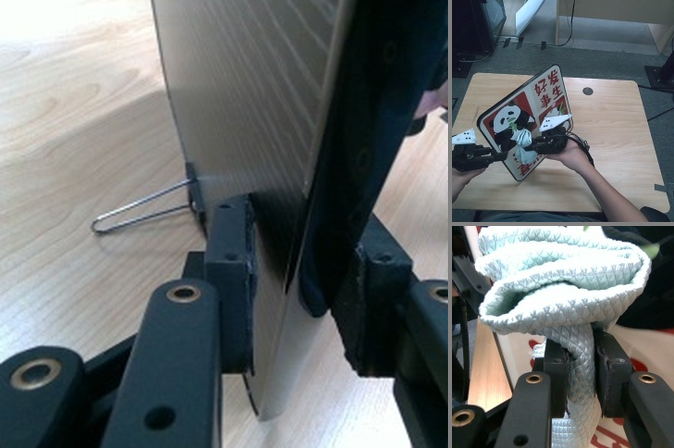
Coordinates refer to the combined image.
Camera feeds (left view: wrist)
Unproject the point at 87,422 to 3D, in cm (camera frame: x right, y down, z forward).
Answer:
(-2.1, 3.1, 6.4)

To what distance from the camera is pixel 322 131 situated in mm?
67

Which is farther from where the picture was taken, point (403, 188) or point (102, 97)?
point (403, 188)

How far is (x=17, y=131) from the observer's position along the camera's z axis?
300mm

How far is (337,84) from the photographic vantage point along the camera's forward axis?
0.198ft

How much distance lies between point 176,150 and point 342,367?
20.6 cm

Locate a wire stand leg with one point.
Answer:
(139,206)

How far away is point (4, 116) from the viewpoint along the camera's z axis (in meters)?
0.306

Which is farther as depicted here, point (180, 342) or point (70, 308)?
point (70, 308)

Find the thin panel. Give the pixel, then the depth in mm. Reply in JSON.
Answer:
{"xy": [254, 112], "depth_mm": 105}

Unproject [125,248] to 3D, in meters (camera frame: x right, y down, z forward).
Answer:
(-0.062, 0.016, 0.265)

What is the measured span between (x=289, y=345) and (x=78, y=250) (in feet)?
0.573

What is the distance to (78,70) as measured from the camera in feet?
1.195

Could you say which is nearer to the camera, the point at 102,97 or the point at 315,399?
the point at 315,399

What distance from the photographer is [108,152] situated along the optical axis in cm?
31.4

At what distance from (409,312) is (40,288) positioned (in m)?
0.211

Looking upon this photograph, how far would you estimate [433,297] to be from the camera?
71 millimetres

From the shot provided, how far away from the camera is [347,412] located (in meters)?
0.237

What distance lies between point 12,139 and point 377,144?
29.0 centimetres
